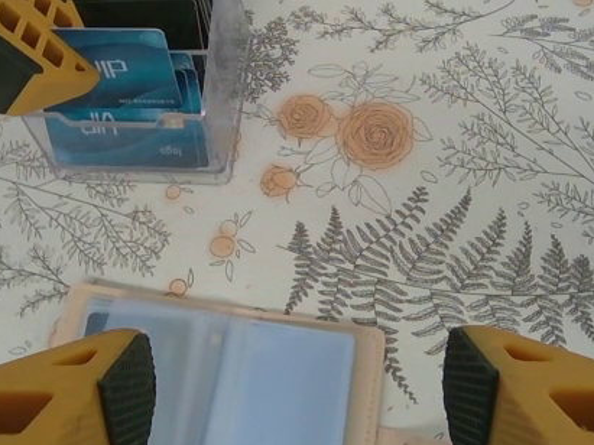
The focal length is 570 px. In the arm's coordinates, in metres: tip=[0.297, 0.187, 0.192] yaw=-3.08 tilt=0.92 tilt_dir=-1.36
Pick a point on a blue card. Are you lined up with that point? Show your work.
Blue card: at (132, 59)
Going straight down, the gripper lands at: (377, 396)
Error right in the picture ≈ -0.097 m
Error up in the picture ≈ 0.139 m
Picture right, in the arm's axes = (cos(yaw), sin(yaw)) = (cos(-3.08), sin(-3.08)) = (-0.998, -0.062)
Picture up, in the arm's axes = (-sin(yaw), cos(yaw)) = (0.062, -0.998)
Move = error right * picture right + error up * picture up = -0.097 * (-0.998, -0.062) + 0.139 * (0.062, -0.998) = (0.105, -0.133) m
Goal = tip + move = (0.297, 0.187) + (0.105, -0.133) = (0.402, 0.054) m
Distance to move = sqrt(0.105^2 + (-0.133)^2) = 0.169 m
Lined up (within 0.02 m)? 0.169 >= 0.02, so no
